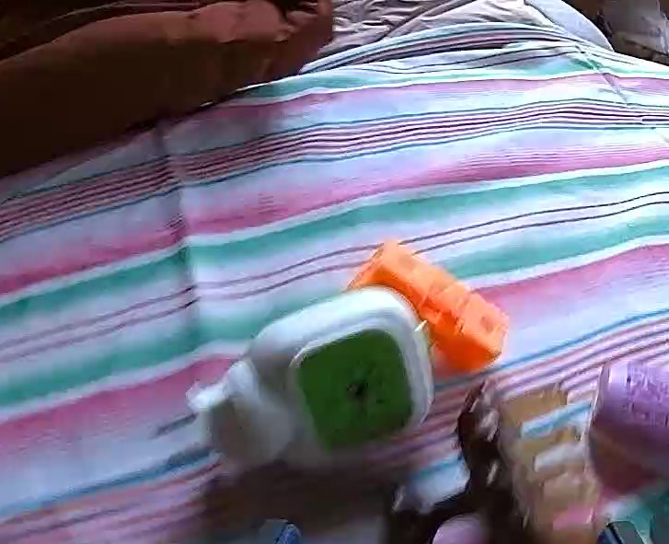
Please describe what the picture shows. A white object with a green panel, an orange block, a purple item and some blurred brown objects lie on a striped cloth, with brown fabric at the upper left.
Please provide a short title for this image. Assorted Objects on a Striped Cloth
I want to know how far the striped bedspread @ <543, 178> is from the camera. around 313 millimetres
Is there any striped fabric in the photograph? Yes, there is.
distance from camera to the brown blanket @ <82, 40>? around 288 millimetres
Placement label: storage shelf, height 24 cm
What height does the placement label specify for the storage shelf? The label specifies a height of 24 cm.
